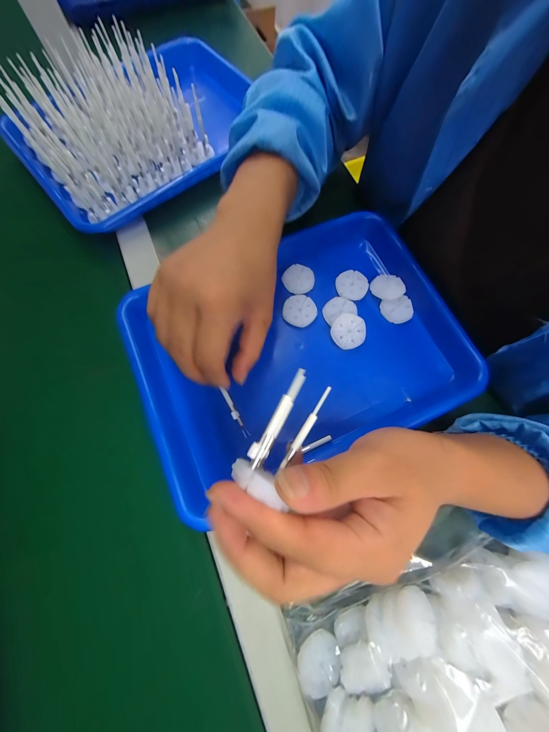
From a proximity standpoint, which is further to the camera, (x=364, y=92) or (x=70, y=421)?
(x=70, y=421)

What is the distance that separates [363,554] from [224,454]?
15.2 centimetres

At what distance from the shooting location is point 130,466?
712 mm

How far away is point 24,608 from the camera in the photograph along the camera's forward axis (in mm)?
495

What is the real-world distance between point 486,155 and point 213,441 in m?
0.339

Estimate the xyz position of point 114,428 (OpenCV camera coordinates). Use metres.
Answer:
(-0.474, 0.186, 0.726)

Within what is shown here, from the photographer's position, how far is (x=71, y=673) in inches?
17.34

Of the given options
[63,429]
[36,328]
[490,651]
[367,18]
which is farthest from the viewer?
[36,328]

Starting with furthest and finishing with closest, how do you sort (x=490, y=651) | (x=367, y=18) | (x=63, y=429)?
(x=63, y=429)
(x=367, y=18)
(x=490, y=651)

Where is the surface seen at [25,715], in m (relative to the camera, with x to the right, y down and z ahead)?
(-0.401, 0.564, 0.395)

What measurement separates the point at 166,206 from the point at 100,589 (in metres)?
0.779

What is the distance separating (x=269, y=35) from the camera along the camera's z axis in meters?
0.952

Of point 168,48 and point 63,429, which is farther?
point 63,429

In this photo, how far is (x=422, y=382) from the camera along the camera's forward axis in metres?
0.274

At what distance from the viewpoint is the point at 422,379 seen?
0.903 feet

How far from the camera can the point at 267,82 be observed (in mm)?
231

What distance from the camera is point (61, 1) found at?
0.403 metres

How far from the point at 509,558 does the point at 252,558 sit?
23.7 centimetres

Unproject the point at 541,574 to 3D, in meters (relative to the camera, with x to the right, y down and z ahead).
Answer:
(0.215, 0.169, 0.198)

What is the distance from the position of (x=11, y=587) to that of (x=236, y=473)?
29.89 inches

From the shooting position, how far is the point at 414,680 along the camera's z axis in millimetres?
181

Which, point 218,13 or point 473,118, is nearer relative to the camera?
point 473,118

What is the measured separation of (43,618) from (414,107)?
982mm
